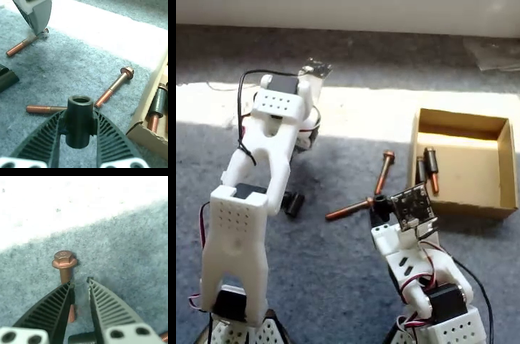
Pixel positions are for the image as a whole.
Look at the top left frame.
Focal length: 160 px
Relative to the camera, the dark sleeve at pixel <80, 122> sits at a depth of 11 centimetres.
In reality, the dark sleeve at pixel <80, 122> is 2 centimetres wide.
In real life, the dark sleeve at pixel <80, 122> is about 4 centimetres long.
